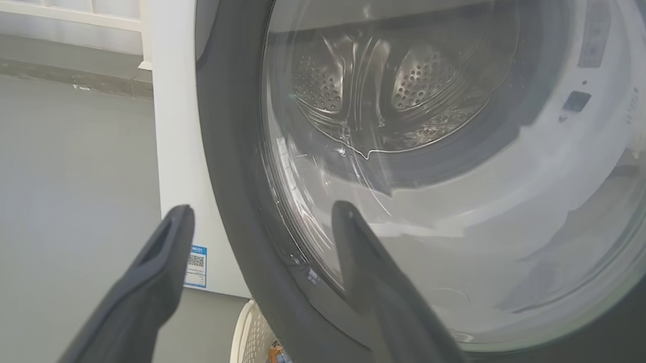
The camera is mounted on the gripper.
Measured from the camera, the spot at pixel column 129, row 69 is 1182 millimetres away.
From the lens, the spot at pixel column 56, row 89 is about 1109 millimetres away.
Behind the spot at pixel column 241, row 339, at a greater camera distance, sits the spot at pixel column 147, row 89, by 656 millimetres.
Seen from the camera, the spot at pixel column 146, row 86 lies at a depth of 1096 millimetres.
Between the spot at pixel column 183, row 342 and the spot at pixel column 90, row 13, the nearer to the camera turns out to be the spot at pixel column 183, row 342.
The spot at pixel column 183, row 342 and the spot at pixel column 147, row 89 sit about 866 millimetres from each other.
